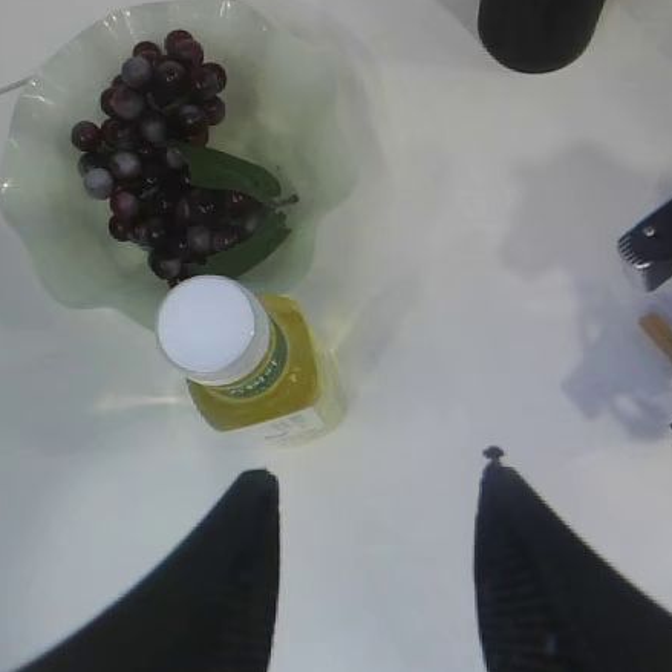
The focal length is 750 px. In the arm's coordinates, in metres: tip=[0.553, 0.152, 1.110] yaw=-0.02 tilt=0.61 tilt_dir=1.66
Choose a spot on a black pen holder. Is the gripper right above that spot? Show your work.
Black pen holder: pixel (534, 20)
Where the gripper would land: (408, 509)
Offset right in the image ≈ 0.079 m
Offset up in the image ≈ 0.296 m
Image right, in the arm's axes = (cos(yaw), sin(yaw)) = (cos(-0.02), sin(-0.02)) = (1.000, -0.020)
Image up, in the arm's axes = (-sin(yaw), cos(yaw)) = (0.020, 1.000)
Move = offset right × image right + offset up × image up = 0.079 × (1.000, -0.020) + 0.296 × (0.020, 1.000) = (0.085, 0.294) m
New position = tip + move = (0.553, 0.152) + (0.085, 0.294) = (0.638, 0.446) m
Distance to move = √(0.085² + 0.294²) = 0.306 m
Lined up (within 0.02 m)? 0.306 ≥ 0.02, so no
